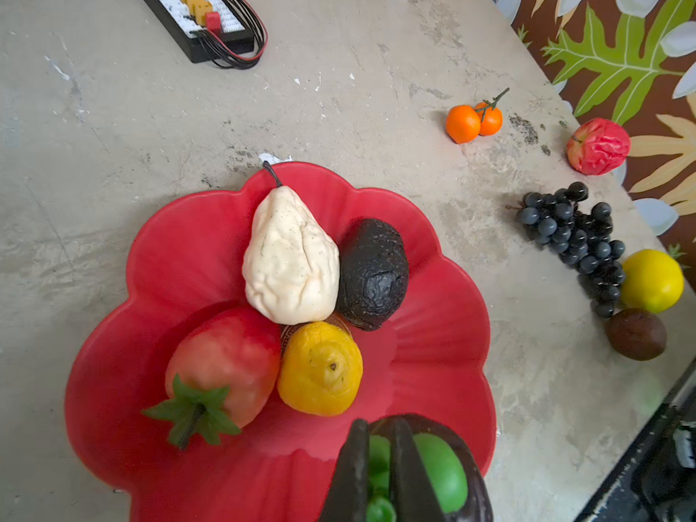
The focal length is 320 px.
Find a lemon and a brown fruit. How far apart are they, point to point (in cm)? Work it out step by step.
Lemon: at (654, 284), depth: about 36.4 cm
Brown fruit: at (635, 329), depth: about 34.5 cm
Offset in the image plane: about 5.8 cm
Depth offset = 36.4 - 34.5 = 1.9 cm
Straight-line distance = sqrt(offset in the image plane^2 + depth offset^2) = sqrt(5.8^2 + 1.9^2) = 6.1 cm
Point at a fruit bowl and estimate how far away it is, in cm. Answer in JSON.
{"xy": [241, 492], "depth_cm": 18.4}
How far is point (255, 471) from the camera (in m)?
0.198
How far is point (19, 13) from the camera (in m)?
0.261
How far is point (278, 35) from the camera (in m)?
0.364
